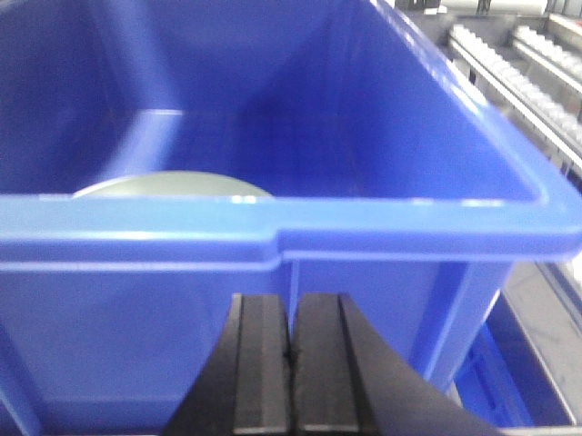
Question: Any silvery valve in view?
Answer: Nope.

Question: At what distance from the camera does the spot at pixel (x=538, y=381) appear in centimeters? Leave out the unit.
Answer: 29.0

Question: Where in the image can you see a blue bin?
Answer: (x=300, y=222)

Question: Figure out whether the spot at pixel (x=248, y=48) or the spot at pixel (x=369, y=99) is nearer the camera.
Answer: spot at pixel (x=369, y=99)

